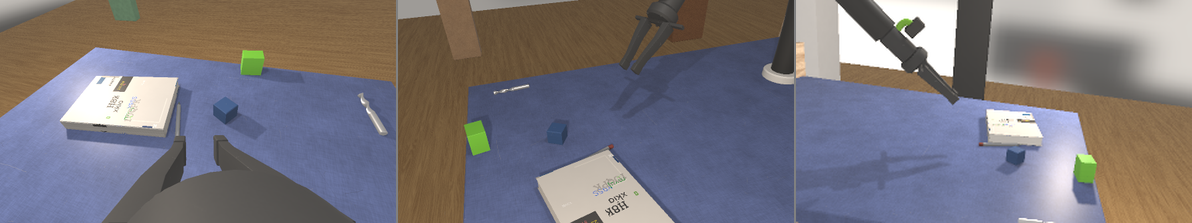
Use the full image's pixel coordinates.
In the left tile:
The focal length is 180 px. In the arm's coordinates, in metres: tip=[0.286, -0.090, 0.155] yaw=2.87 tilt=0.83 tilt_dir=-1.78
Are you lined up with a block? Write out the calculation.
Block: at (251, 63)
Going straight down, the gripper lands at: (203, 198)
Gap right in the picture ≈ 0.129 m
Gap up in the picture ≈ 0.258 m
Picture right, in the arm's axes = (cos(yaw), sin(yaw)) = (cos(2.87), sin(2.87)) = (-0.963, 0.268)
Picture up, in the arm's axes = (-sin(yaw), cos(yaw)) = (-0.268, -0.963)
Move = gap right · picture right + gap up · picture up = 0.129 · (-0.963, 0.268) + 0.258 · (-0.268, -0.963) = (-0.193, -0.214) m
Target = tip + move = (0.286, -0.090) + (-0.193, -0.214) = (0.093, -0.304) m
Length of the move = √((-0.193)² + (-0.214)²) = 0.288 m
Lined up (within 0.02 m)? 0.288 ≥ 0.02, so no
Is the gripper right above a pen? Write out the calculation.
Pen: at (178, 120)
Going straight down, the gripper lands at: (203, 198)
Gap right in the picture ≈ -0.036 m
Gap up in the picture ≈ 0.132 m
Picture right, in the arm's axes = (cos(yaw), sin(yaw)) = (cos(2.87), sin(2.87)) = (-0.963, 0.268)
Picture up, in the arm's axes = (-sin(yaw), cos(yaw)) = (-0.268, -0.963)
Move = gap right · picture right + gap up · picture up = -0.036 · (-0.963, 0.268) + 0.132 · (-0.268, -0.963) = (-0.001, -0.137) m
Target = tip + move = (0.286, -0.090) + (-0.001, -0.137) = (0.285, -0.227) m
Length of the move = √((-0.001)² + (-0.137)²) = 0.137 m
Lined up (within 0.02 m)? 0.137 ≥ 0.02, so no
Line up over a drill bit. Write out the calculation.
Drill bit: at (373, 116)
Going straight down, the gripper lands at: (203, 198)
Gap right in the picture ≈ 0.291 m
Gap up in the picture ≈ 0.112 m
Picture right, in the arm's axes = (cos(yaw), sin(yaw)) = (cos(2.87), sin(2.87)) = (-0.963, 0.268)
Picture up, in the arm's axes = (-sin(yaw), cos(yaw)) = (-0.268, -0.963)
Move = gap right · picture right + gap up · picture up = 0.291 · (-0.963, 0.268) + 0.112 · (-0.268, -0.963) = (-0.310, -0.030) m
Target = tip + move = (0.286, -0.090) + (-0.310, -0.030) = (-0.024, -0.120) m
Length of the move = √((-0.310)² + (-0.030)²) = 0.311 m
Lined up already (within 0.02 m)? 0.311 ≥ 0.02, so no
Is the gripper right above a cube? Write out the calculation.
Cube: at (225, 110)
Going straight down, the gripper lands at: (203, 198)
Gap right in the picture ≈ 0.049 m
Gap up in the picture ≈ 0.128 m
Picture right, in the arm's axes = (cos(yaw), sin(yaw)) = (cos(2.87), sin(2.87)) = (-0.963, 0.268)
Picture up, in the arm's axes = (-sin(yaw), cos(yaw)) = (-0.268, -0.963)
Move = gap right · picture right + gap up · picture up = 0.049 · (-0.963, 0.268) + 0.128 · (-0.268, -0.963) = (-0.081, -0.110) m
Target = tip + move = (0.286, -0.090) + (-0.081, -0.110) = (0.205, -0.200) m
Length of the move = √((-0.081)² + (-0.110)²) = 0.137 m
Lined up (within 0.02 m)? 0.137 ≥ 0.02, so no
